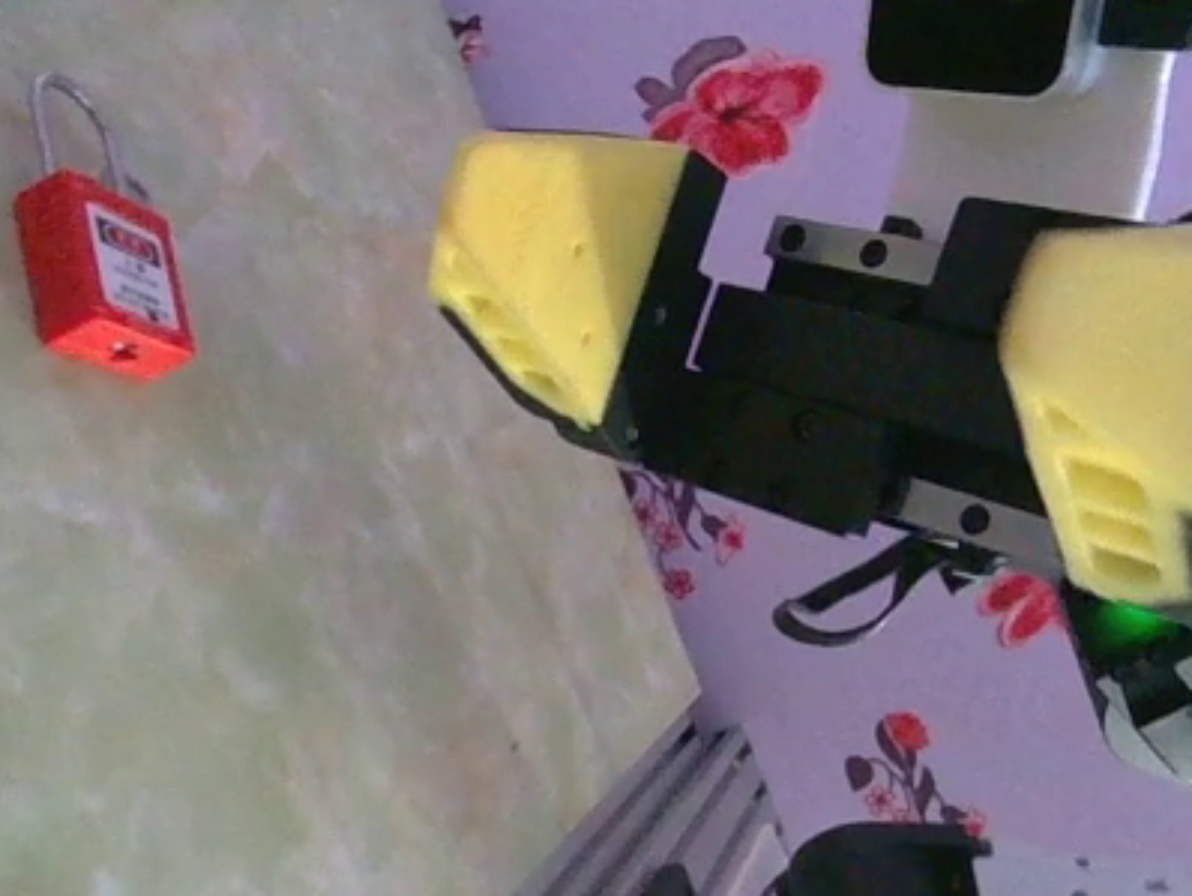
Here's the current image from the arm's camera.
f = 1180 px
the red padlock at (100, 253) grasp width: 3.8 cm
